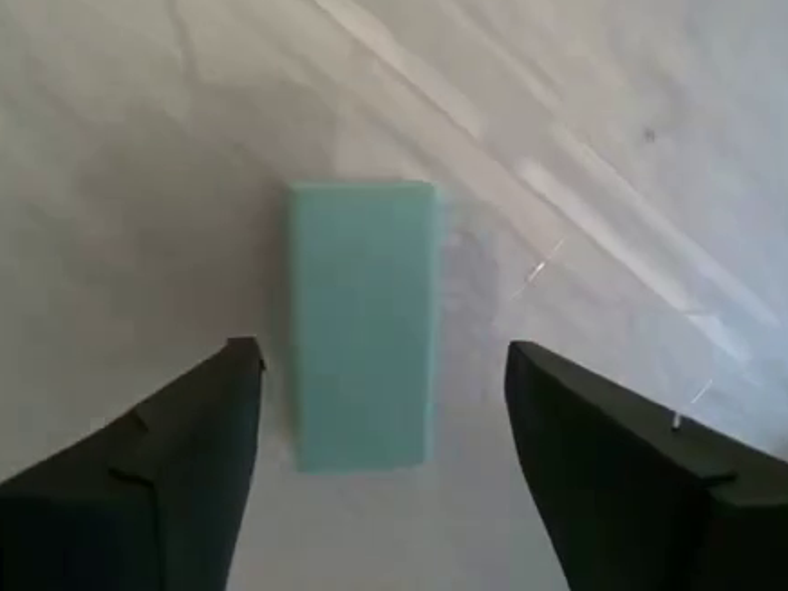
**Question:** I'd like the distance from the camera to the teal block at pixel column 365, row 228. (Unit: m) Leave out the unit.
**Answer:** 0.126

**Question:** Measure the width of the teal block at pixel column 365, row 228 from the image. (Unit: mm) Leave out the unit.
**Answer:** 32

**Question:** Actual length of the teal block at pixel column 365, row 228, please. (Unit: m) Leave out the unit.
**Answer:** 0.066

